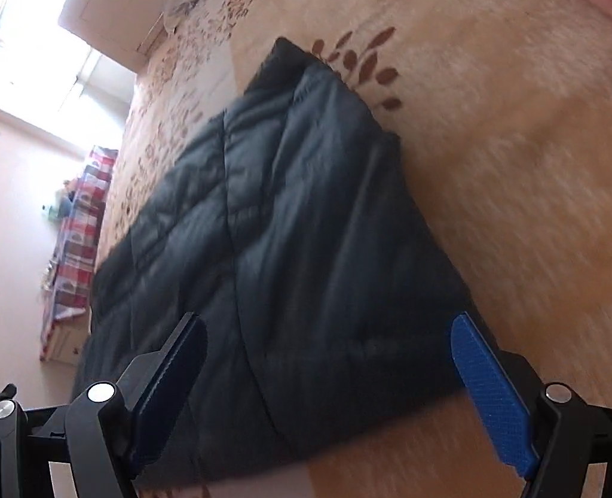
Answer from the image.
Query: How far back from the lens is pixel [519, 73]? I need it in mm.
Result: 178 millimeters
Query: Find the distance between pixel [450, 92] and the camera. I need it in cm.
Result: 21.4 centimeters
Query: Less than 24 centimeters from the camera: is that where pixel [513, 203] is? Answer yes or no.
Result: yes
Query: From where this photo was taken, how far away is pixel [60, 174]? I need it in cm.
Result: 222.6 centimeters
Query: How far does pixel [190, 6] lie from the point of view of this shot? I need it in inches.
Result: 46.9 inches
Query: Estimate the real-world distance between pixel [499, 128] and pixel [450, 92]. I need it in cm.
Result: 5.0 centimeters
